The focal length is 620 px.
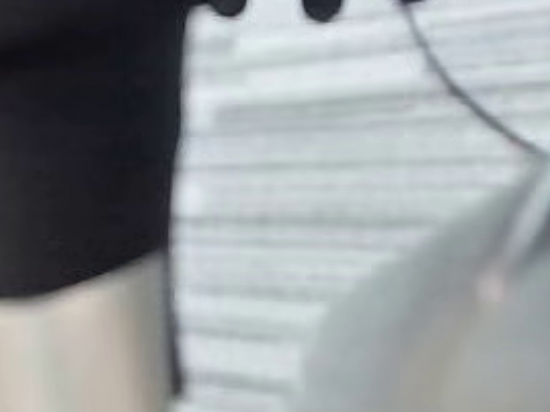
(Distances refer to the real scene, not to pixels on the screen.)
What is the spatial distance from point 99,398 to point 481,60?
1.921 ft

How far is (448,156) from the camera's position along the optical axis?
0.565 m

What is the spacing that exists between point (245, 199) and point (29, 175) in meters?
0.586

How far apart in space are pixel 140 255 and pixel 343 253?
20.77 inches

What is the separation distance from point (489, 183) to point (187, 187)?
30.3cm

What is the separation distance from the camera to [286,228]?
602 mm

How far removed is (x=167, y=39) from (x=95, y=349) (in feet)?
0.087

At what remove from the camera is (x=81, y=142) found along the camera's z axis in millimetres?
44

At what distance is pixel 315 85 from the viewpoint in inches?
24.92

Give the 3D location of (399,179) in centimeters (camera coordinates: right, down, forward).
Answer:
(11.2, -2.5, 57.5)

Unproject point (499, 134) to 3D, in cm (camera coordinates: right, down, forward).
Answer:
(19.4, -6.4, 55.6)

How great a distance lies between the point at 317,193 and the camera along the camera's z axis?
1.966 ft

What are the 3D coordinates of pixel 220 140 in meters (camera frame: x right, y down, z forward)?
(-0.059, -0.071, 0.662)

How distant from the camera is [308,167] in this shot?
24.02 inches

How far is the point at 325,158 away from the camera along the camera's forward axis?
0.607 m

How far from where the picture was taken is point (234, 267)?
61.3 centimetres

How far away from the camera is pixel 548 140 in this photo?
54.5 cm
